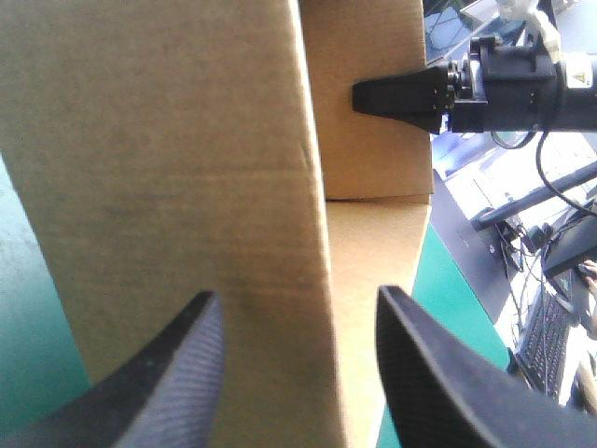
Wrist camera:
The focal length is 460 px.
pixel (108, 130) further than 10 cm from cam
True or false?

true

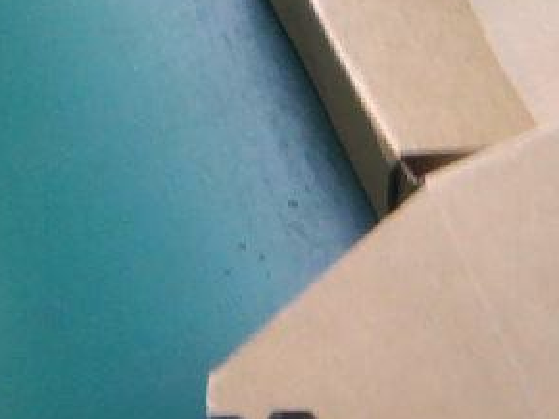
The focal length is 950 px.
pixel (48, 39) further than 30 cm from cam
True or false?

true

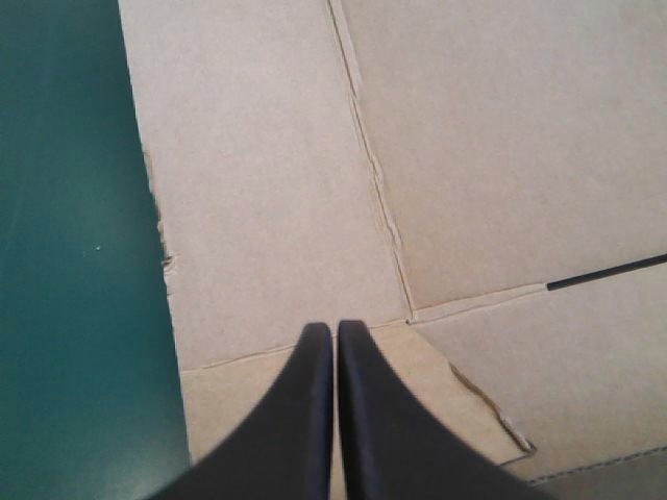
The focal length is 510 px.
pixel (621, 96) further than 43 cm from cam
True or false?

false

